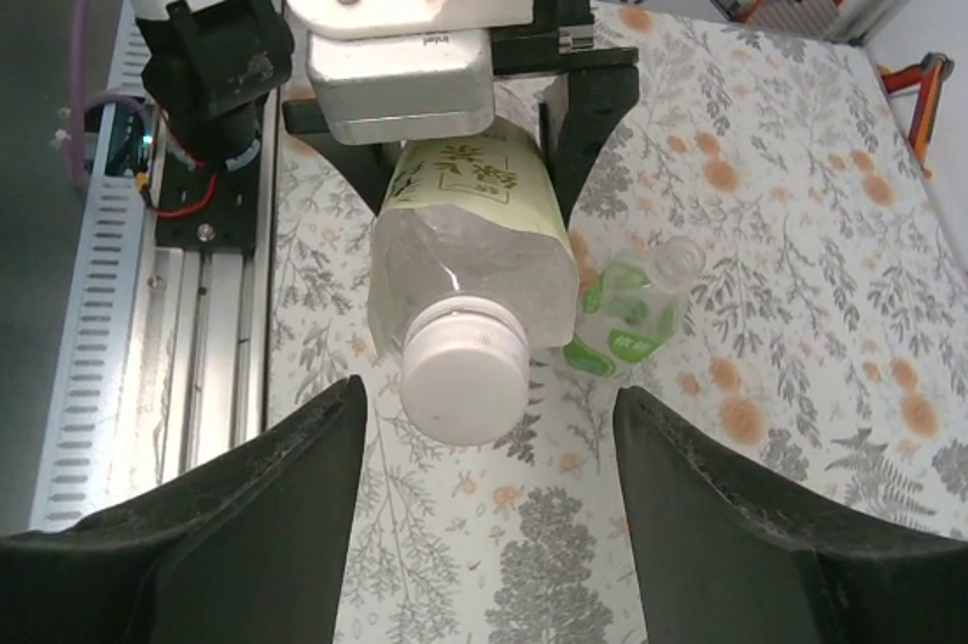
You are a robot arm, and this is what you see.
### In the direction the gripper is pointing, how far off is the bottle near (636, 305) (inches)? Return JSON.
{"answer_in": 8.5}

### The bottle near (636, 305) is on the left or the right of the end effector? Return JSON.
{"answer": "right"}

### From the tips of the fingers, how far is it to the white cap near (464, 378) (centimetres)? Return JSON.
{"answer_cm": 0.8}

